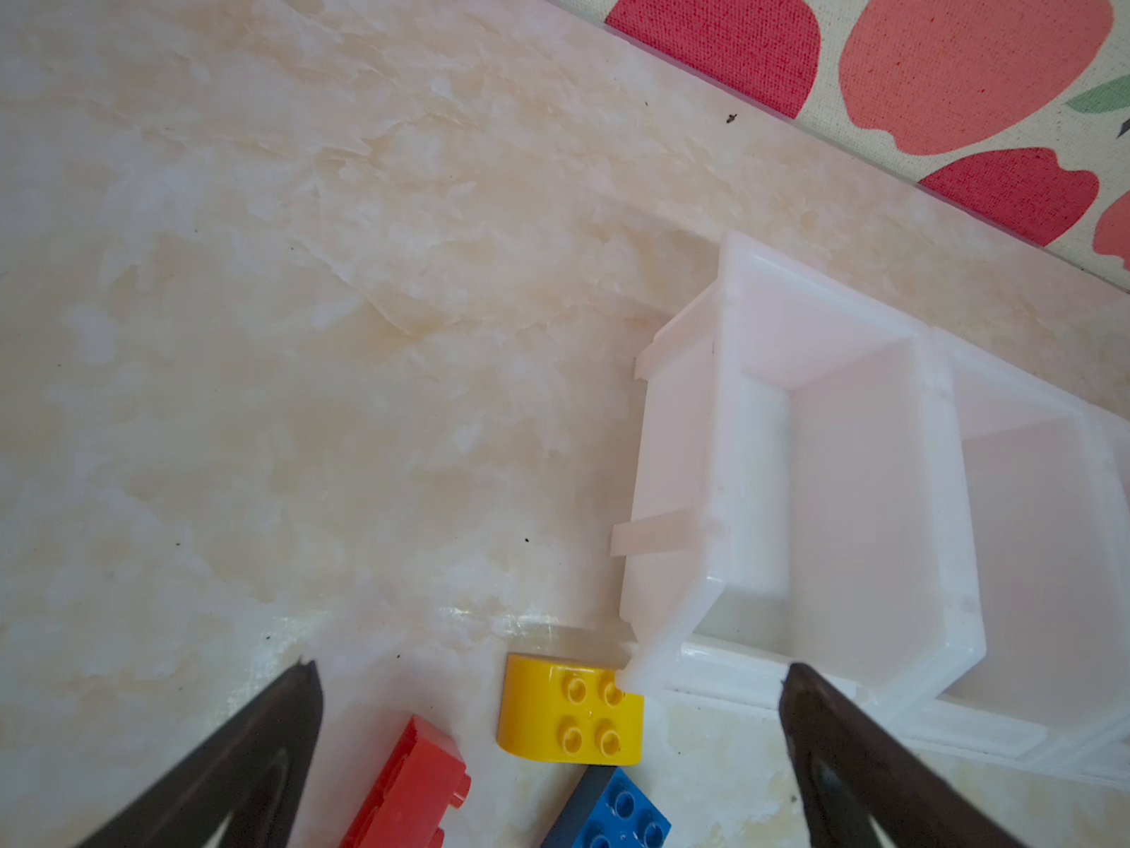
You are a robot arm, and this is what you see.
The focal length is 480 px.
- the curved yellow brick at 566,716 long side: 59 mm
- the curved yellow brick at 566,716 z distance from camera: 187 mm
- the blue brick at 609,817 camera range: 183 mm
